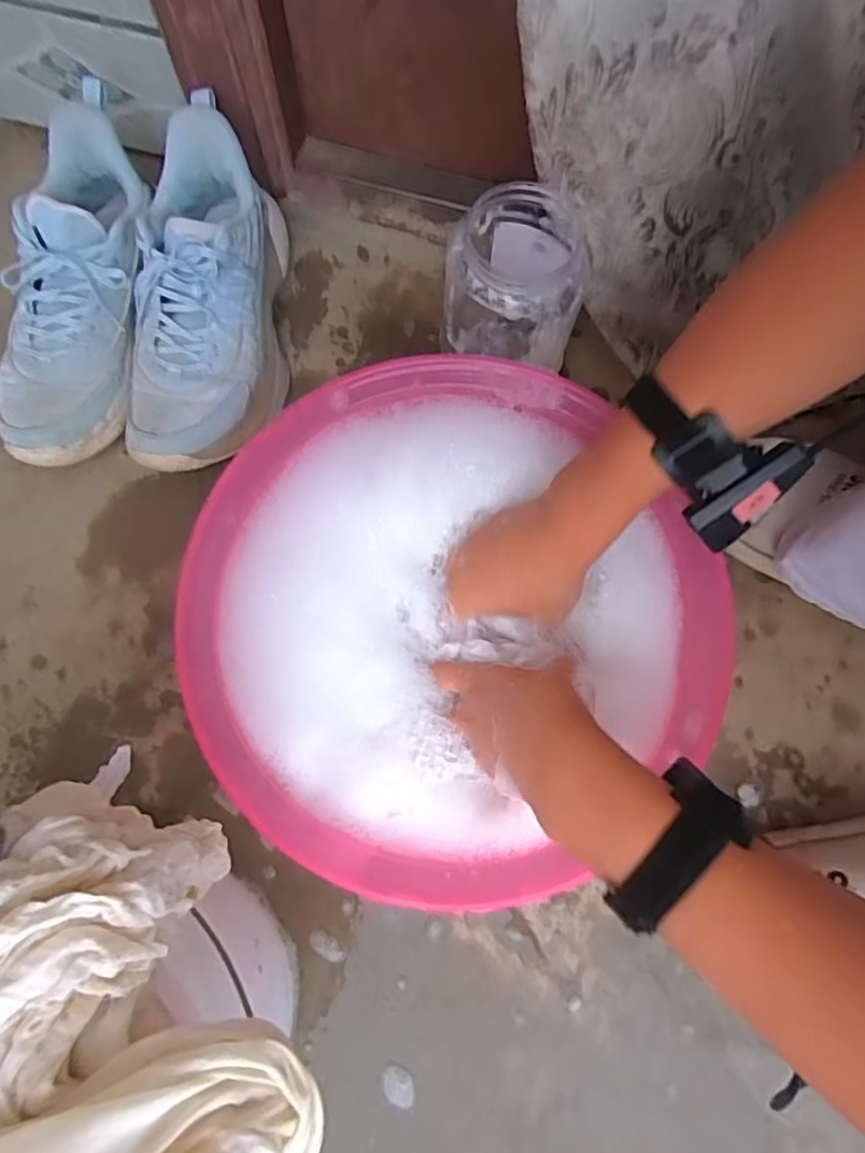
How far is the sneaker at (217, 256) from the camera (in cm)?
50.5
